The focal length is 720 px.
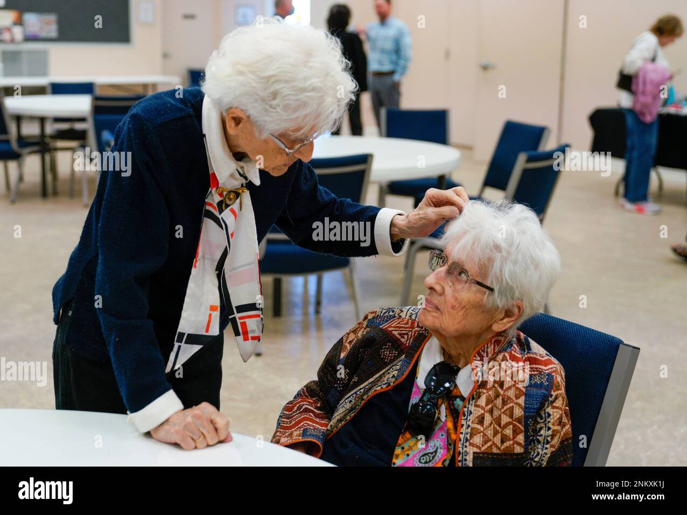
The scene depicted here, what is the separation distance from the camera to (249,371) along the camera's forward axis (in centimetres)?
329

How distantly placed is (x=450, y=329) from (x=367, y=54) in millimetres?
10411

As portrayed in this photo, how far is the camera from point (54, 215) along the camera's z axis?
19.8 feet

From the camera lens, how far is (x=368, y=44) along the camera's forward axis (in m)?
7.97

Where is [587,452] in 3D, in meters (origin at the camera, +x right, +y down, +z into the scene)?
(0.52, 0.42, 1.55)

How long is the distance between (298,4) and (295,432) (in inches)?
451

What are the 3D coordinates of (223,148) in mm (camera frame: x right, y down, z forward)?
(-220, -200, 1323)

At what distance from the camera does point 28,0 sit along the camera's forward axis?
10.3m

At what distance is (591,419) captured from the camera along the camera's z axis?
1558 millimetres

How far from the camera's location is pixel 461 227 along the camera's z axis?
167 cm

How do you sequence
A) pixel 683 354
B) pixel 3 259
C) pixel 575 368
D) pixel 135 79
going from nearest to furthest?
pixel 575 368
pixel 683 354
pixel 3 259
pixel 135 79

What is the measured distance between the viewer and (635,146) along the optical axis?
21.8ft

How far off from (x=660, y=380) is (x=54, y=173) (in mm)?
5756

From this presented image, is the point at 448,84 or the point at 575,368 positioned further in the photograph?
the point at 448,84

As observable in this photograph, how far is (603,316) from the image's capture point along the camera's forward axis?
159 inches

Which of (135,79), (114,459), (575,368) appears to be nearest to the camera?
(114,459)

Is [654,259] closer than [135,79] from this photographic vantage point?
Yes

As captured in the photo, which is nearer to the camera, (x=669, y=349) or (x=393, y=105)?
(x=669, y=349)

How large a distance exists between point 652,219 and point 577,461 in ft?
17.4

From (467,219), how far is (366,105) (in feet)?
36.5

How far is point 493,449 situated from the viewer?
59.7 inches

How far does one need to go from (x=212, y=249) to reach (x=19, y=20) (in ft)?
34.4

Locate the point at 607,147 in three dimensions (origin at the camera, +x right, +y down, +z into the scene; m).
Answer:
(2.64, -1.10, 7.23)
